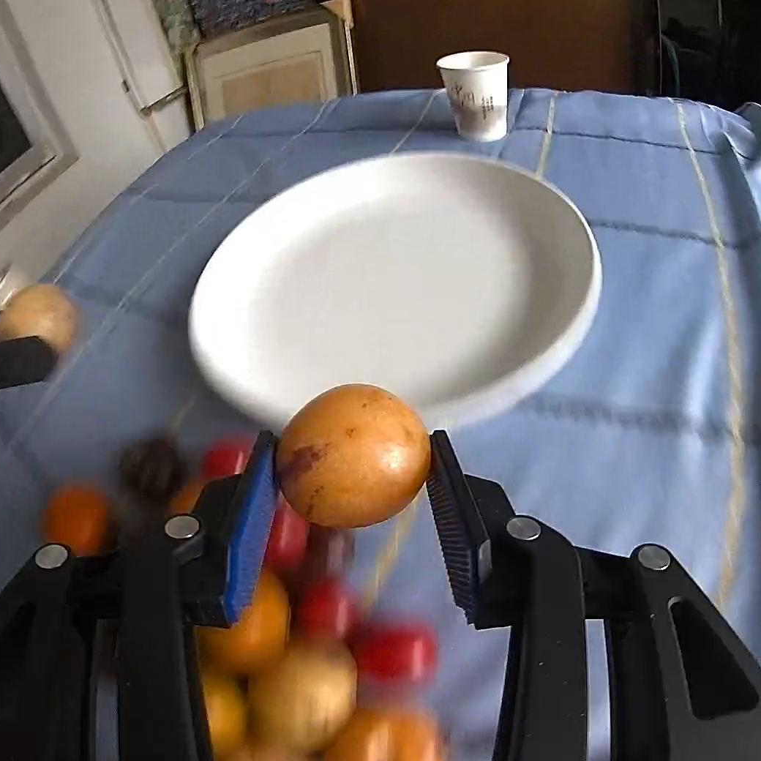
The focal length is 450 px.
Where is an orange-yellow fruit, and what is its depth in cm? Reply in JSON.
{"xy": [352, 464], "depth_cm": 10.3}
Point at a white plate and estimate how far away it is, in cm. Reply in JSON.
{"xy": [396, 277], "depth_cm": 30.1}
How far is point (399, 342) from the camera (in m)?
0.26
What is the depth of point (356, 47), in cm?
116.9
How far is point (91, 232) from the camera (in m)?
0.50
